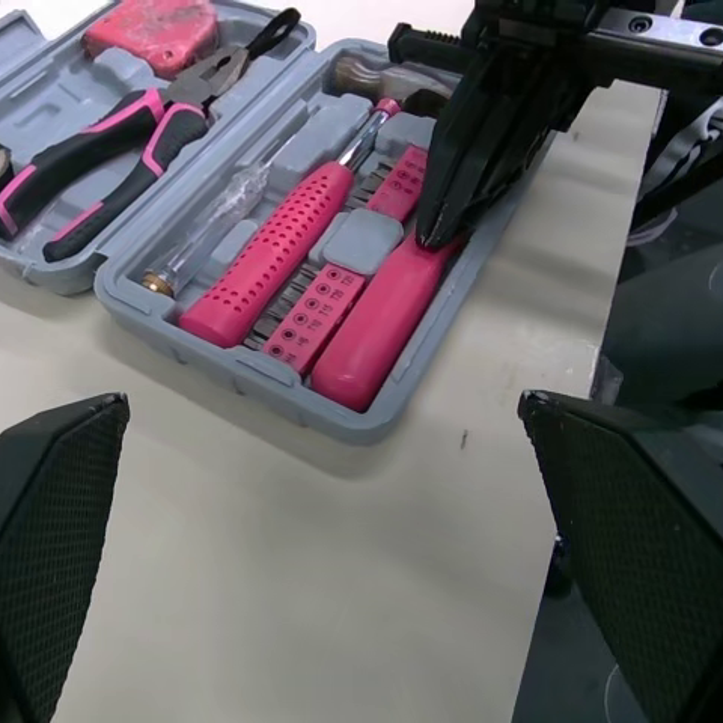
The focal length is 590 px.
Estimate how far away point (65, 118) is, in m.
0.282
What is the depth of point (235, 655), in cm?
15.9
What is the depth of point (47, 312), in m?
0.230
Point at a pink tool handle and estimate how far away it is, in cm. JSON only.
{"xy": [229, 308], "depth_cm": 20.1}
